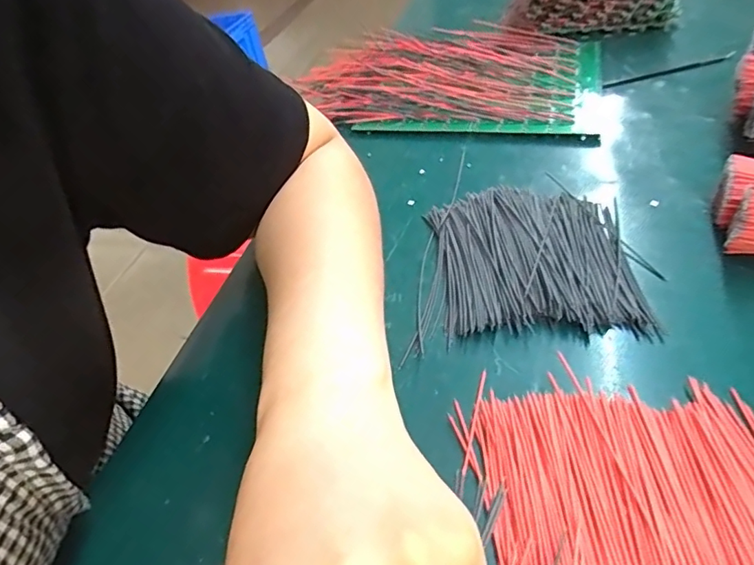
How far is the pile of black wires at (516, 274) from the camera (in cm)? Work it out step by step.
Edges: (402, 357), (661, 334)
Real size ≈ 16.0 cm
Size in pixels = sqrt((661 - 402)^2 + (357 - 334)^2) = 260 px
Focal length ≈ 520 px
Depth = focal length * real size / size in pixels = 520 * 16.0 / 260 = 32.0 cm
